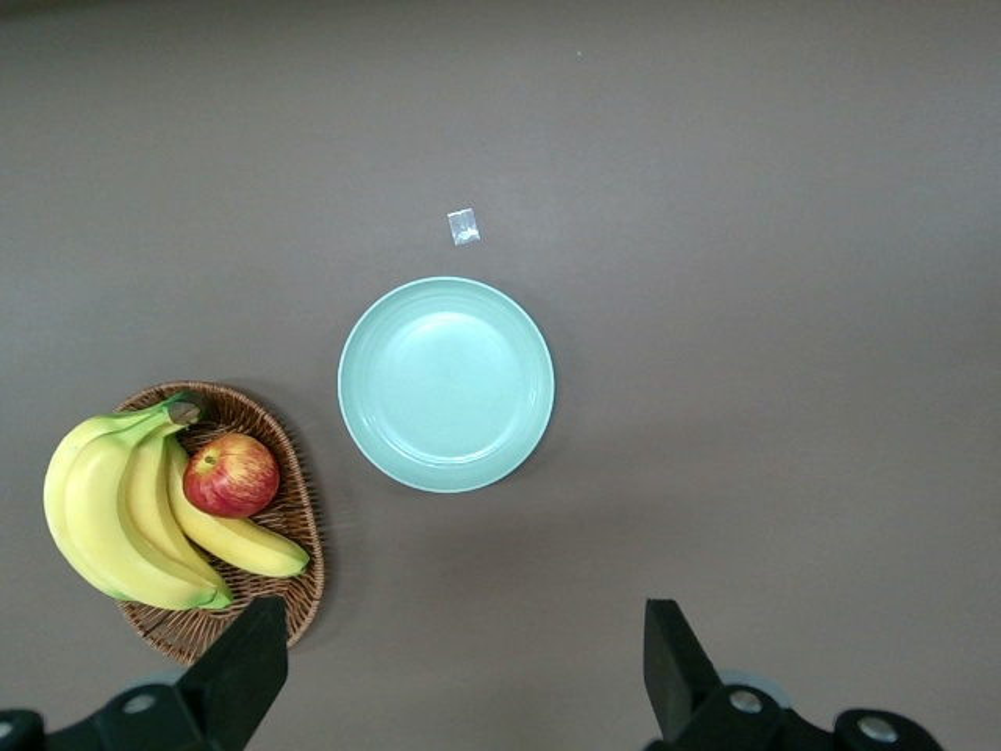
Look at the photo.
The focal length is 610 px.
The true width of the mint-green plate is 20 centimetres.
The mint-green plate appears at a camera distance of 57 centimetres.
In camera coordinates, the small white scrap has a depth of 56 centimetres.
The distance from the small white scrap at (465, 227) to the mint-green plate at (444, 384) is 15 centimetres.
